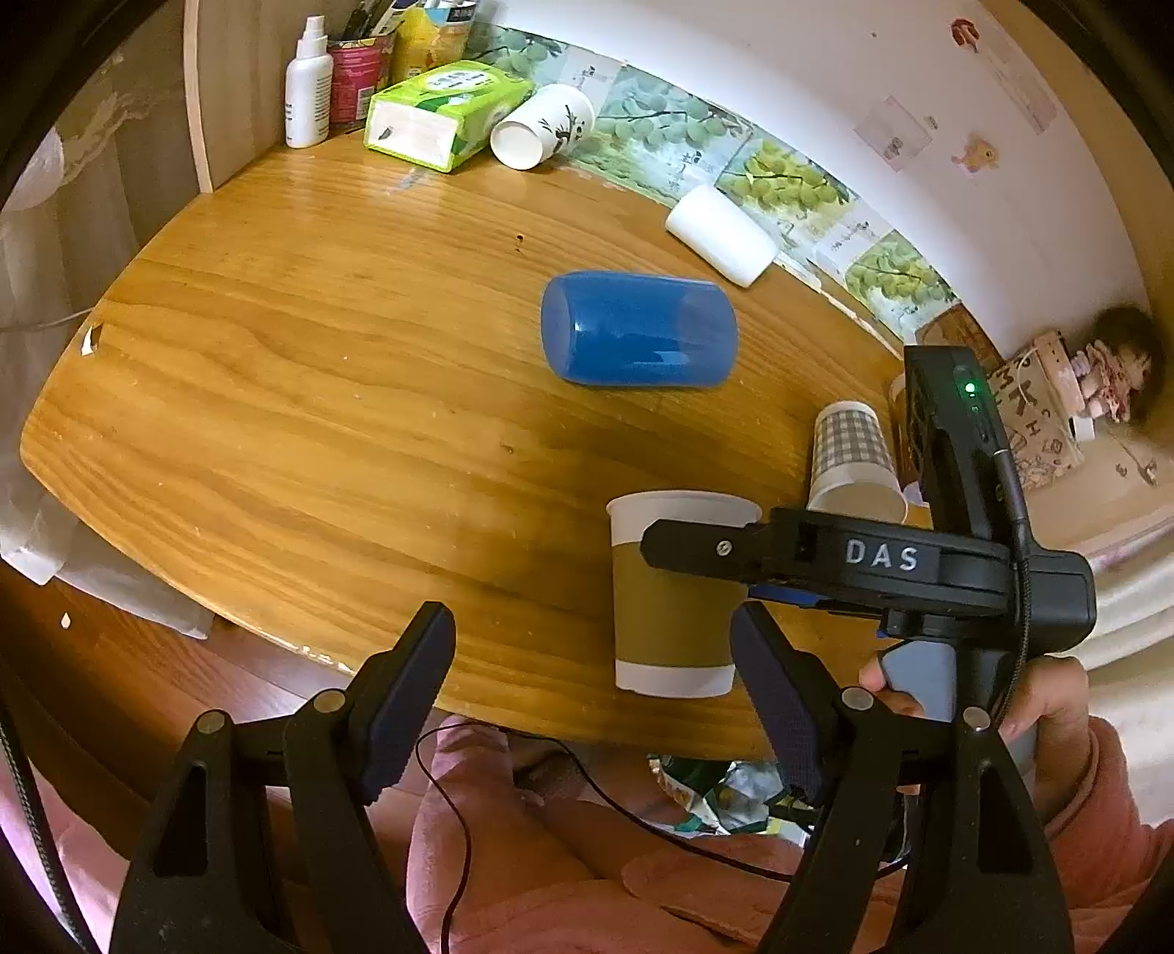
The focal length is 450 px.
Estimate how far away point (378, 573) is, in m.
0.18
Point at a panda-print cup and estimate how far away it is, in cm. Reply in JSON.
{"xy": [543, 124], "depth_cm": 28.2}
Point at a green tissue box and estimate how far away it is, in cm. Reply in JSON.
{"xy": [447, 114], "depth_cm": 23.5}
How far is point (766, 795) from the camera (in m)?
0.68
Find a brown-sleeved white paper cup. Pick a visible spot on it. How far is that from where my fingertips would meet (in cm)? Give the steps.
Where the fingertips would meet: pixel (587, 607), depth ≈ 13.1 cm
Brown-sleeved white paper cup: pixel (676, 595), depth ≈ 16.6 cm
Ahead = object depth − fingertip depth = 16.6 − 13.1 = 3.5 cm
Right of the fingertips ≈ 3.3 cm
Down from the fingertips ≈ 0.5 cm
Straight-line distance = √(ahead² + right² + down²) = √(3.5² + 3.3² + 0.5²) = 4.8 cm
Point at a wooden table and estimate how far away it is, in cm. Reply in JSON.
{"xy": [308, 410], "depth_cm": 19.5}
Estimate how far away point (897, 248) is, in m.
0.41
